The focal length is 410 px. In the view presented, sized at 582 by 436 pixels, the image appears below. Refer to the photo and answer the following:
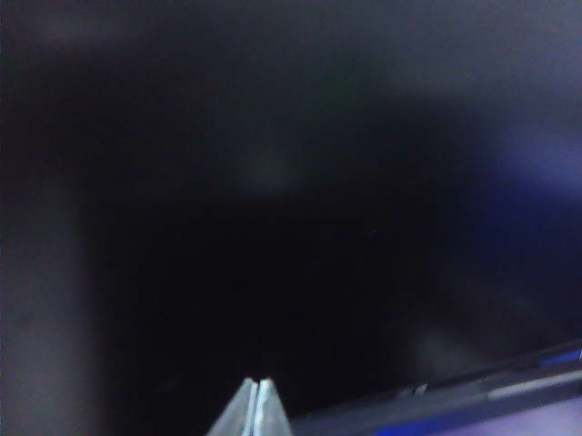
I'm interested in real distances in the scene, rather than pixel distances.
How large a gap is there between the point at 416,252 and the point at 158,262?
0.491ft

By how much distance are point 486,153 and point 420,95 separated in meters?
0.061

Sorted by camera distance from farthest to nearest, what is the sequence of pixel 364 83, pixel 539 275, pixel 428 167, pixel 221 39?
1. pixel 539 275
2. pixel 428 167
3. pixel 364 83
4. pixel 221 39

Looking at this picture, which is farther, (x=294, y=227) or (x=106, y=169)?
(x=294, y=227)

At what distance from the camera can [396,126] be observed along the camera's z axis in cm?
21.7

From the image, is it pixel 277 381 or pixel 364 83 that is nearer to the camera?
pixel 364 83

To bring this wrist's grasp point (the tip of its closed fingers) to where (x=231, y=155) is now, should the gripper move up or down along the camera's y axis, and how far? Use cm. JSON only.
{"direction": "up", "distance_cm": 6.7}

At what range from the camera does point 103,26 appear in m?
0.156

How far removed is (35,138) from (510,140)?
0.246 metres

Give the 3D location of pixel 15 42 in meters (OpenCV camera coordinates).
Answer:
(-0.101, -0.064, 0.148)

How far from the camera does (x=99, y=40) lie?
0.157 meters

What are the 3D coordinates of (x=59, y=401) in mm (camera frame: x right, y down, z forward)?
(-116, 89, 201)

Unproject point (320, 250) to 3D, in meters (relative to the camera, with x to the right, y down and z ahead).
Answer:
(0.012, 0.017, 0.226)

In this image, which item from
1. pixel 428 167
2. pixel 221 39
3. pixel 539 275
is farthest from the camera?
pixel 539 275

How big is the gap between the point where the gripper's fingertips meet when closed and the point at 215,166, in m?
0.116

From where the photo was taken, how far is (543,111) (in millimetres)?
251

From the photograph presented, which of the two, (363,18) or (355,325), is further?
(355,325)

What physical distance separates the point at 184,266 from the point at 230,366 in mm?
70

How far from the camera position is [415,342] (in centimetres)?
28.5

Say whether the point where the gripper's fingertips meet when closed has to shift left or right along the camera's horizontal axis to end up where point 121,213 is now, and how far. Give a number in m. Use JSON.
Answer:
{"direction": "left", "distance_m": 0.068}

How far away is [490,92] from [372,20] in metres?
0.085

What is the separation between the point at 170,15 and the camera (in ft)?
0.534

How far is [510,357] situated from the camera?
336mm

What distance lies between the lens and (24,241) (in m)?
0.170

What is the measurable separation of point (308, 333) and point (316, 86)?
0.140 m

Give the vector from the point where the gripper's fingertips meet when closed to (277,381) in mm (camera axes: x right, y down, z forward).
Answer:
(-3, 60, 155)

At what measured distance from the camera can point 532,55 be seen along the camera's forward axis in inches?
9.25
